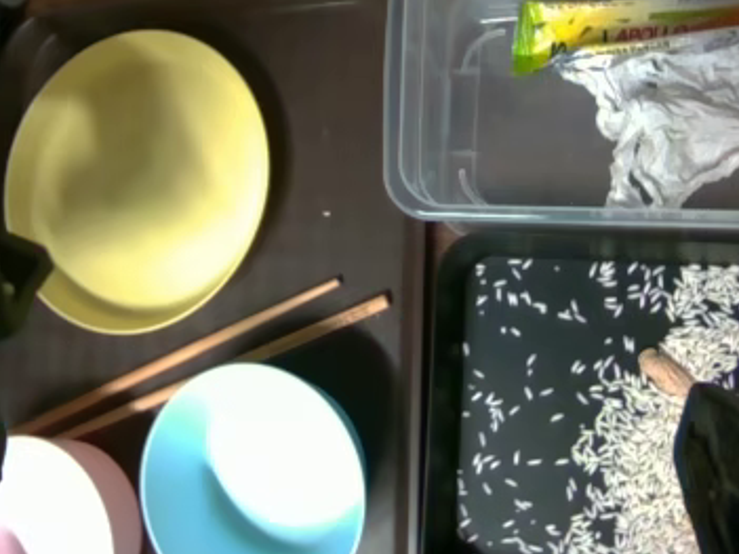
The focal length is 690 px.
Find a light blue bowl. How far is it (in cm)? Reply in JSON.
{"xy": [207, 540], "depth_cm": 35.8}
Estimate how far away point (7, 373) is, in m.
0.44
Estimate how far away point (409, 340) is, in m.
0.36
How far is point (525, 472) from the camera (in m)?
0.34
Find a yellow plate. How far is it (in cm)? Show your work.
Position in the image: (137, 171)
Edge pixels: (80, 53), (199, 307)
Apparent span = sqrt((199 - 80)^2 + (307 - 53)^2) = 280 px
Real span: about 18.1 cm
Distance from the camera = focal length * real span / apparent span = 690 * 18.1 / 280 = 44.6 cm
